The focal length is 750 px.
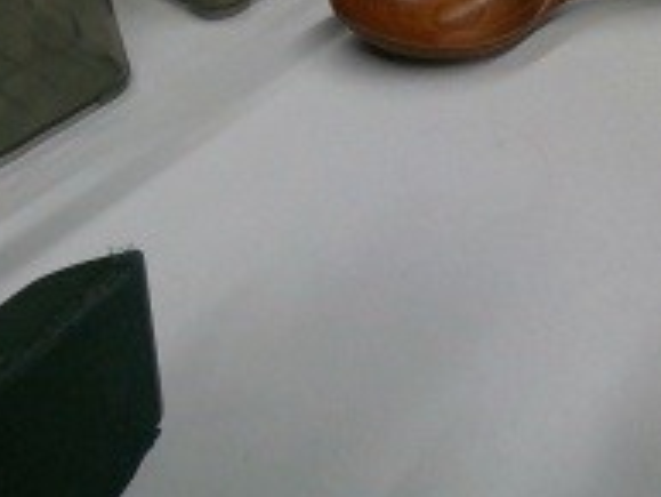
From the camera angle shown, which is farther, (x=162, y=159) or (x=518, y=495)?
(x=162, y=159)

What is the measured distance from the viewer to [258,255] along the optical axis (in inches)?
7.19

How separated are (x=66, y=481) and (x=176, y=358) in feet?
0.306

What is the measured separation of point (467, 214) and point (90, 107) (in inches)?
4.17

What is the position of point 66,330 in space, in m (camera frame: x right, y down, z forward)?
(-0.024, 0.008, 0.074)

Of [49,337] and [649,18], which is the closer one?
[49,337]

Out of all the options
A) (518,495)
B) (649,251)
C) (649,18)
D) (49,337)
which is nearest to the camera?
(49,337)

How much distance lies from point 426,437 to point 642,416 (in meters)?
0.046

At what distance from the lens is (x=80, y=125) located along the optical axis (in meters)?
0.212

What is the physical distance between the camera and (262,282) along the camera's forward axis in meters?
0.178

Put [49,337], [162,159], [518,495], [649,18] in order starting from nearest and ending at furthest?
[49,337], [518,495], [162,159], [649,18]

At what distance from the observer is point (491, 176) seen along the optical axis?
193 mm

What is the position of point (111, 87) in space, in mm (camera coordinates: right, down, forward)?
(-59, -44, 214)

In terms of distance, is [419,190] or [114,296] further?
[419,190]

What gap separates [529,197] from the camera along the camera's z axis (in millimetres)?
188

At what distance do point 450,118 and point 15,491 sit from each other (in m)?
0.162

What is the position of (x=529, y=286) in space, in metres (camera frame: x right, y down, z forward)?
(0.047, 0.009, 0.172)

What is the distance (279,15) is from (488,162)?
88 mm

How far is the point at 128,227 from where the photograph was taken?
190 mm

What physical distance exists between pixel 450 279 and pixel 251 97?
8.2 cm

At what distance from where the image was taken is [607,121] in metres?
0.204

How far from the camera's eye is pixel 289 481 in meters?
0.149

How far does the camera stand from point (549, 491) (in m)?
0.143
